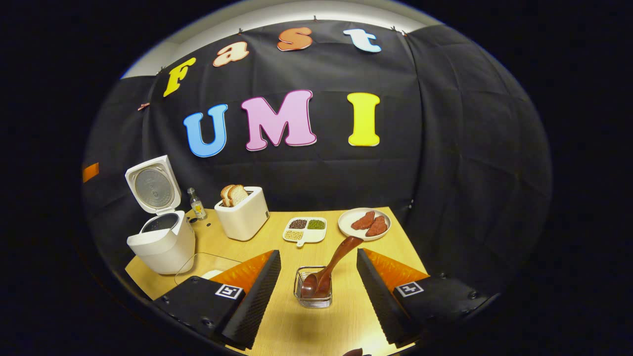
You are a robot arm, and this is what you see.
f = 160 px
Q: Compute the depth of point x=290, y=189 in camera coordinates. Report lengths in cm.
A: about 82 centimeters
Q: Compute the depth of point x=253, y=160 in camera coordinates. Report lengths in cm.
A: about 77 centimeters
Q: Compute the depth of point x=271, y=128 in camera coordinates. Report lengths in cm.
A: about 71 centimeters
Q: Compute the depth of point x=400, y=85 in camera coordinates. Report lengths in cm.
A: about 62 centimeters
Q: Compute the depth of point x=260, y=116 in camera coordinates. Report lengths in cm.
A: about 68 centimeters
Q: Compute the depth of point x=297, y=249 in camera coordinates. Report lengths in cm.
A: about 48 centimeters
